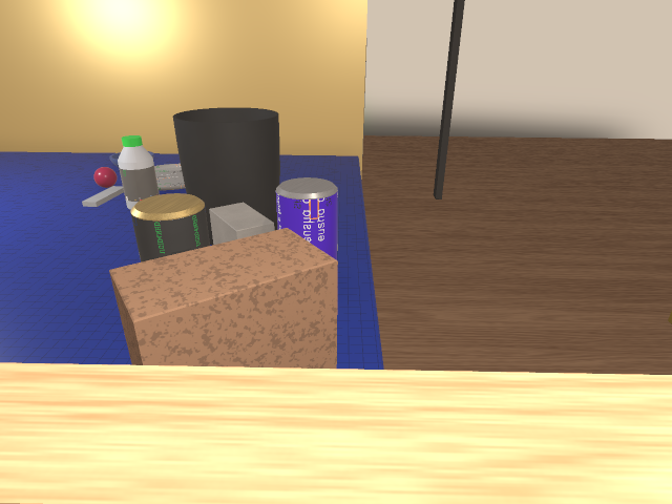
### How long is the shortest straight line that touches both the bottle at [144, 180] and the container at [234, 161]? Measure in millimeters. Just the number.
124

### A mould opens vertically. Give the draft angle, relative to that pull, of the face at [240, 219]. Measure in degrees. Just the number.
90

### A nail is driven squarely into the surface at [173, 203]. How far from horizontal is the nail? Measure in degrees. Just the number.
90

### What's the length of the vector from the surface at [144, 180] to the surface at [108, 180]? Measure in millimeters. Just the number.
160

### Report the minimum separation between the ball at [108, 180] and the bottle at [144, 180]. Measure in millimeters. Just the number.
102

